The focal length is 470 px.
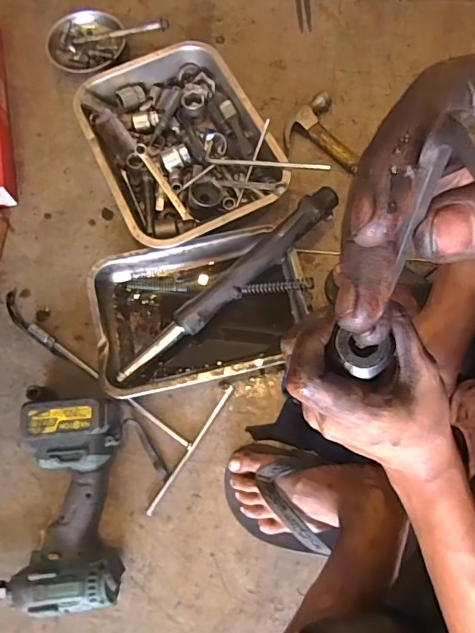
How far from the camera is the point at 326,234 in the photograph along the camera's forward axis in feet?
2.46

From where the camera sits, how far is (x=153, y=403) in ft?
2.27

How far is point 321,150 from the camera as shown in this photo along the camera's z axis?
79.6 cm

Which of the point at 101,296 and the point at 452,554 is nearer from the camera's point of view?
the point at 452,554

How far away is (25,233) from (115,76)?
314 mm

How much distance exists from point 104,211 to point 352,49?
575 mm

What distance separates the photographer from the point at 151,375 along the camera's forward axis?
0.68 metres

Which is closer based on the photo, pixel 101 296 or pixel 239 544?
pixel 239 544

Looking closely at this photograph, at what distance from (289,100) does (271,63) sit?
0.10 metres

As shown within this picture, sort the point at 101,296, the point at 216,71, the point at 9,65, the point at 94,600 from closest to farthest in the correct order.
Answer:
1. the point at 94,600
2. the point at 101,296
3. the point at 216,71
4. the point at 9,65

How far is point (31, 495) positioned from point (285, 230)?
50.7cm

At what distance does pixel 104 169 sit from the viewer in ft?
2.41

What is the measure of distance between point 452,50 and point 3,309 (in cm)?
96.5

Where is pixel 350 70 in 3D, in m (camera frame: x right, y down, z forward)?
(0.216, -0.471, 0.862)

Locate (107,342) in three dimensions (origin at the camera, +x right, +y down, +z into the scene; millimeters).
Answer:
(-184, 35, 675)

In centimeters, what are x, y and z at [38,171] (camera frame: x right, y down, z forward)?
(-35.5, -26.1, 83.3)

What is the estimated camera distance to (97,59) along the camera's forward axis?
34.26 inches

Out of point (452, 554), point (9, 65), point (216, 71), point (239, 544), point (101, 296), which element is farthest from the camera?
point (9, 65)

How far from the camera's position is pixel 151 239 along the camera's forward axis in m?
0.69

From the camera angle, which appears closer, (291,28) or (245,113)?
(245,113)

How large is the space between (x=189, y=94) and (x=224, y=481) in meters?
0.65

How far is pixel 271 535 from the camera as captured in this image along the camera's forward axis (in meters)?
0.61

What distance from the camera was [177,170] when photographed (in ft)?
2.52
